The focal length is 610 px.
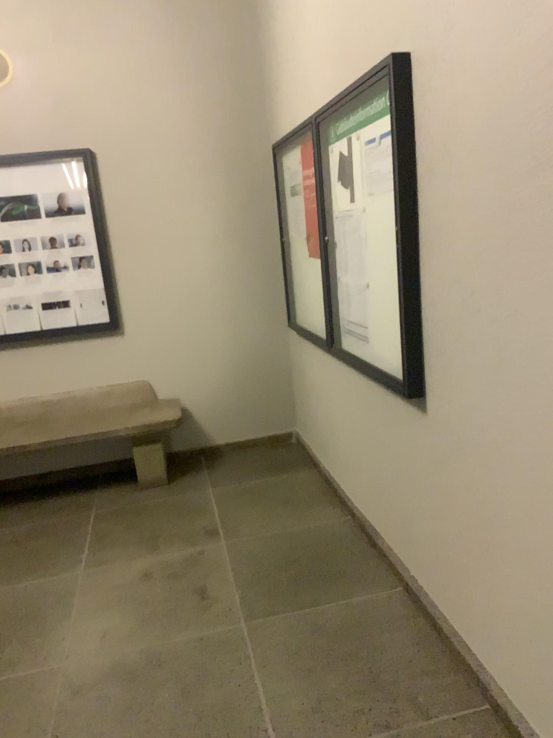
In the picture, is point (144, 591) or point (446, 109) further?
point (144, 591)

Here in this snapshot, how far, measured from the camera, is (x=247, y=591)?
2.62m

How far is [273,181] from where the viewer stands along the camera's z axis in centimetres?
388

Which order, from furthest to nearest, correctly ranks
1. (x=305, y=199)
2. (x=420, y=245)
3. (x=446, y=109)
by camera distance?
(x=305, y=199), (x=420, y=245), (x=446, y=109)

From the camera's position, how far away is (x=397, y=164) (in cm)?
202

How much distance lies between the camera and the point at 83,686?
217 centimetres

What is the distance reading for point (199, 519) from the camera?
3.37 meters

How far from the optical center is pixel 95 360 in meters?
4.09

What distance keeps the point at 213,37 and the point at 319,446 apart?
2.65m

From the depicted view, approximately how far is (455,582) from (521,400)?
85 cm

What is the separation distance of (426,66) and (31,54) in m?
2.84

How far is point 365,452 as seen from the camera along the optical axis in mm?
2900

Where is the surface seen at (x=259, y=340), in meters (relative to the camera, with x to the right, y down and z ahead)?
(-0.11, -0.14, 4.29)

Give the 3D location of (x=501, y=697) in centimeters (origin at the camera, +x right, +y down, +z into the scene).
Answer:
(68, 102, 185)

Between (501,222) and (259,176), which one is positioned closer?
(501,222)

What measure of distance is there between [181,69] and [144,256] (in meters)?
1.19

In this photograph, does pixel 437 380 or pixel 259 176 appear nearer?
pixel 437 380

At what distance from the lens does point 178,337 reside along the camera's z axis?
4172 millimetres

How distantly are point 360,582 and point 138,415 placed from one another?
186 centimetres

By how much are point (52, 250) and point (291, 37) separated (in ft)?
6.31

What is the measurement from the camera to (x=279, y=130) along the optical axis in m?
3.59

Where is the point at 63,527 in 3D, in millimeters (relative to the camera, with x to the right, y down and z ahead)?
(-1181, 928, 3424)

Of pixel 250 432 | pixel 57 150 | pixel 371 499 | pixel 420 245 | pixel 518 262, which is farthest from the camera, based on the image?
pixel 250 432
